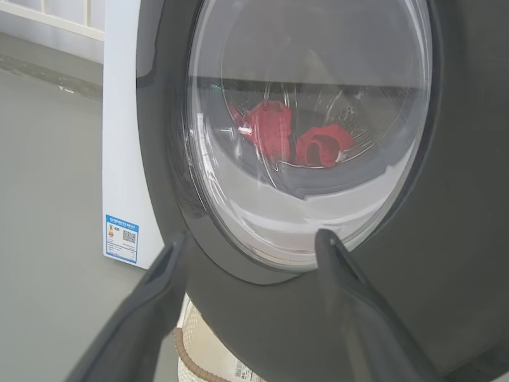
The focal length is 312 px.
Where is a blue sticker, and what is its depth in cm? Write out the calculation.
Pixel: (121, 237)
Edges: (105, 238), (138, 240)
Apparent size = √((138 - 105)² + (240 - 238)²) = 33 px
Actual size ≈ 6.5 cm
Distance = focal length · actual size / apparent size = 312 · 6.5 / 33 = 61.5 cm
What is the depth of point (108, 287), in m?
0.567
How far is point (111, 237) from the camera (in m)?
0.586
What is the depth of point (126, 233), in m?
0.576
